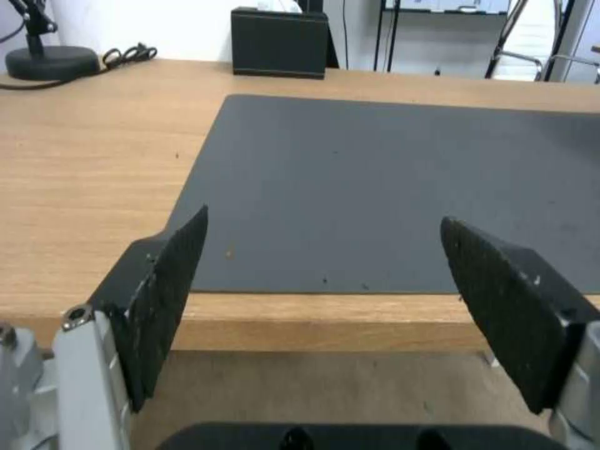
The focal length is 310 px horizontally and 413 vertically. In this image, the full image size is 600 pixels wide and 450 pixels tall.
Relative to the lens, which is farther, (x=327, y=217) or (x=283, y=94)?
(x=283, y=94)

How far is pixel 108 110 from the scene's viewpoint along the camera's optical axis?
442mm

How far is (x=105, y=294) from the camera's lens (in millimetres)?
79

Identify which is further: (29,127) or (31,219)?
(29,127)

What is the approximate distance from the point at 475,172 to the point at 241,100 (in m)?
0.359

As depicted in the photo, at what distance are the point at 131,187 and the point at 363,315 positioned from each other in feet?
0.774

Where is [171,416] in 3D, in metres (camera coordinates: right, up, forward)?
(-0.405, -0.452, 0.949)

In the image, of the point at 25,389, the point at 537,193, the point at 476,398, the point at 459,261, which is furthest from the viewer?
the point at 476,398

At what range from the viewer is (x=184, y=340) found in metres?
0.198

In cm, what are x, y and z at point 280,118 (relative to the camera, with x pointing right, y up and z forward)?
(-2.7, 12.0, 45.0)

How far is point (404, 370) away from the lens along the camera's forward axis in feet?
3.662

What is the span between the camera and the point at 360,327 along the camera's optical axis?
19.8 centimetres

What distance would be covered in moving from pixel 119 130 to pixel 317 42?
0.415 metres

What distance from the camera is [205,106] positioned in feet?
1.582

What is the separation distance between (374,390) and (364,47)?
242.5 centimetres

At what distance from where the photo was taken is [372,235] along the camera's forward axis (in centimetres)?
25.3

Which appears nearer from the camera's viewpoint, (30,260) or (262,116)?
(30,260)

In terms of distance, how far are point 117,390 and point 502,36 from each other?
275.4 centimetres

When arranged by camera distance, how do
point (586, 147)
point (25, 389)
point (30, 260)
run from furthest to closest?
point (586, 147) > point (30, 260) > point (25, 389)

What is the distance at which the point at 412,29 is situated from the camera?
8.986ft

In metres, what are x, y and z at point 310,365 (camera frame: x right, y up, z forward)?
(0.042, -0.384, 1.108)

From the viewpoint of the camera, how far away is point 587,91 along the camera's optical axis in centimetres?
73.2

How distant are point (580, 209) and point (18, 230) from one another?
0.511 meters
